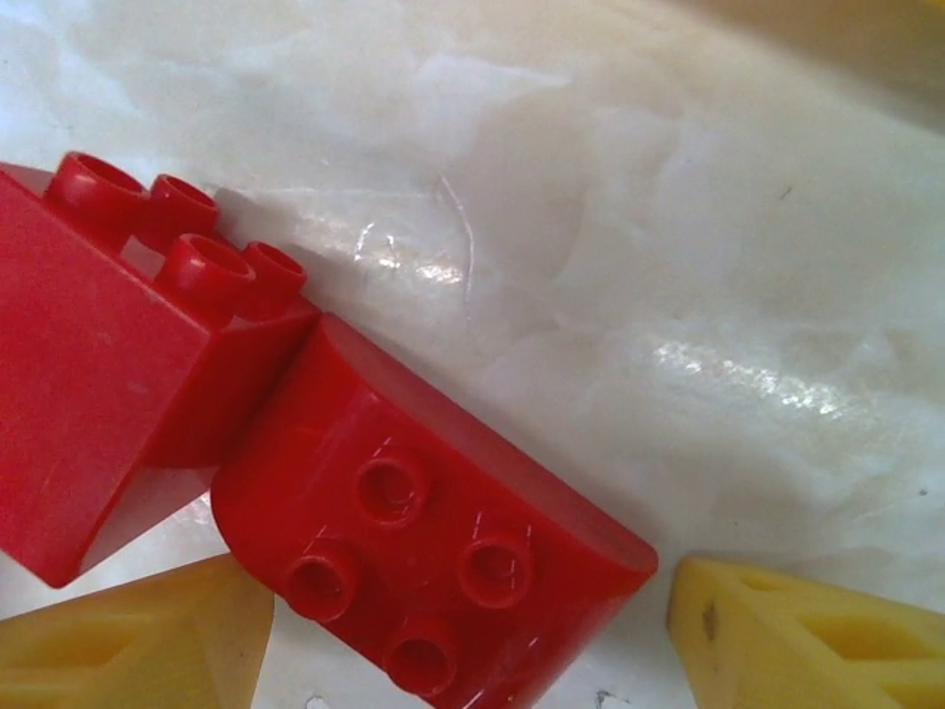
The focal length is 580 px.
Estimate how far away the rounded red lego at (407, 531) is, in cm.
7.8
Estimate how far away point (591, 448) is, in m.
0.090
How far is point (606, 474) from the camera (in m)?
0.090
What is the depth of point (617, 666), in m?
0.095
